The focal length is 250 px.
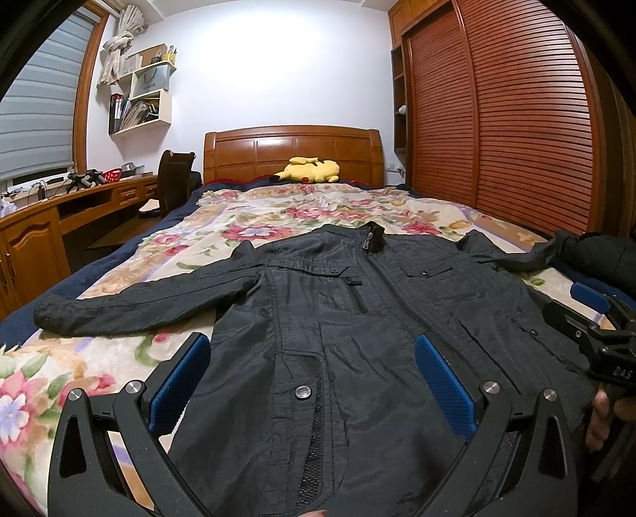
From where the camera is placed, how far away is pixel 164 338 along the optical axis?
261 millimetres

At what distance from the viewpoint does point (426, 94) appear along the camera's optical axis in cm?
117.1

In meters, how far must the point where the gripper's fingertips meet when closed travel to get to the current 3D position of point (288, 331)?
0.143

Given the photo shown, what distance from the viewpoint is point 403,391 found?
17.2cm

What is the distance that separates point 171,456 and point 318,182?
1.620 m

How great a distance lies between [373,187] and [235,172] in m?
1.024

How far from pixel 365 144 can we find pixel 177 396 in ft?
6.703

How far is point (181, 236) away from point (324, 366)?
67.0 centimetres

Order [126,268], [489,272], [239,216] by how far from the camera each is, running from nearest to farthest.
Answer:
[489,272]
[126,268]
[239,216]

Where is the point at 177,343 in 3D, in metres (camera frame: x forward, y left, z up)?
(0.256, 0.162, -0.093)

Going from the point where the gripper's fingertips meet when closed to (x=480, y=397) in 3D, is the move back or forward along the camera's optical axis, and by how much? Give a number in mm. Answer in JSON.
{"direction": "back", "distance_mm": 72}

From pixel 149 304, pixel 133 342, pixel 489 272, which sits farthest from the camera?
pixel 489 272

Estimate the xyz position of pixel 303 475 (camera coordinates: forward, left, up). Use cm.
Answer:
(11.1, 0.5, -12.8)

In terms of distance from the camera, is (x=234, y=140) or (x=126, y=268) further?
(x=234, y=140)

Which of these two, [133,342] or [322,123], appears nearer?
[133,342]

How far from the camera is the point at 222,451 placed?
0.125m

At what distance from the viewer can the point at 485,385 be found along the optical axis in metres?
0.064

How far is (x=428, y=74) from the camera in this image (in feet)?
3.516

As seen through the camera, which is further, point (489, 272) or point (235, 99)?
point (235, 99)

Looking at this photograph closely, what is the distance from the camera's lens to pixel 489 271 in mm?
379

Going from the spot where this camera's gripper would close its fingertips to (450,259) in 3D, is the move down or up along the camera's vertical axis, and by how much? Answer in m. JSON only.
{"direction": "up", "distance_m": 0.053}

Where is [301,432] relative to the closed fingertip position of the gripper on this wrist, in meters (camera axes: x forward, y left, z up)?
(0.016, 0.007, -0.083)

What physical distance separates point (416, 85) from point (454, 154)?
67.2 cm

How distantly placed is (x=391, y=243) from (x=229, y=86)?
188.6 cm

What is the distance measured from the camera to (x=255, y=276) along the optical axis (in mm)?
357

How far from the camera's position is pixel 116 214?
1145 millimetres

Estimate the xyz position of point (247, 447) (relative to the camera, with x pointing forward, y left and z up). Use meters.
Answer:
(0.133, 0.044, -0.125)
